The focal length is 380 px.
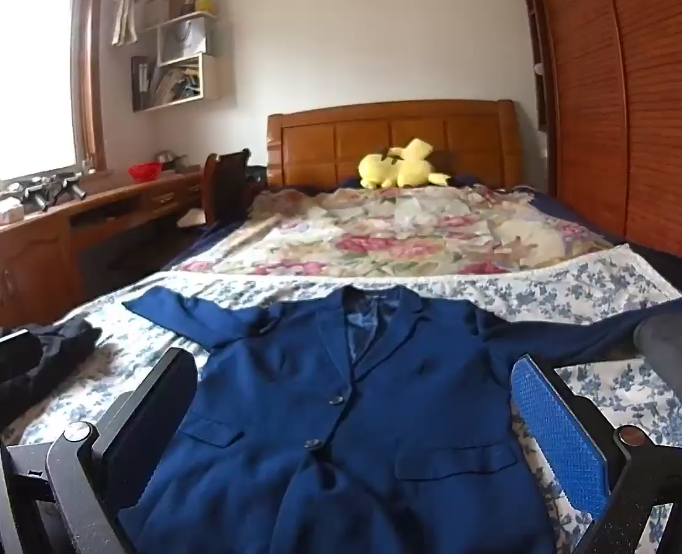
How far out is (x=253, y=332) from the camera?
2.220 feet

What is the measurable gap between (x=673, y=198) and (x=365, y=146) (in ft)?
5.310

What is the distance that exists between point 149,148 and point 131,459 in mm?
2611

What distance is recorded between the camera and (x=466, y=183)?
1.803 m

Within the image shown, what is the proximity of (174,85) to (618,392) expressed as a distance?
2.506 m

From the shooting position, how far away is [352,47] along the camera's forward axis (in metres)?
1.933

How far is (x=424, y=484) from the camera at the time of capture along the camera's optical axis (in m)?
0.333

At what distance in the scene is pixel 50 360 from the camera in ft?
1.737

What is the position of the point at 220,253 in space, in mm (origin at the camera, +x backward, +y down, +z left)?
(-1268, -77, 415)

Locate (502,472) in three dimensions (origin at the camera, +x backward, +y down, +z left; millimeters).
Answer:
(-327, 203, -161)

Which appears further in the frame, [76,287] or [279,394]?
[76,287]

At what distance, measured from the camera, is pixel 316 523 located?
28.4cm

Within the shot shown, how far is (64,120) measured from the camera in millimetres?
1564

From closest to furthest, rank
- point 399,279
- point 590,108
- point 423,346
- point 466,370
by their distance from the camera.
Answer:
point 466,370 → point 423,346 → point 399,279 → point 590,108

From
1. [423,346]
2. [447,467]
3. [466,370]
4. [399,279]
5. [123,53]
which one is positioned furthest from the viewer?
[123,53]

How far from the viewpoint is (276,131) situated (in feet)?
6.962

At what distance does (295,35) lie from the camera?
1950 mm

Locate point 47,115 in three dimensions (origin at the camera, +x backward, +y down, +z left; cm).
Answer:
(-143.8, -80.6, 157.6)

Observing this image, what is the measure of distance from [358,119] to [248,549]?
6.872 feet

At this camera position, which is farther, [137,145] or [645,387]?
[137,145]

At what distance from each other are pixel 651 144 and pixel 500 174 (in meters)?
1.179

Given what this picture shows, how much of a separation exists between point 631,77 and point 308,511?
132.2 cm

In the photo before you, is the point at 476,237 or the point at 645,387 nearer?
the point at 645,387
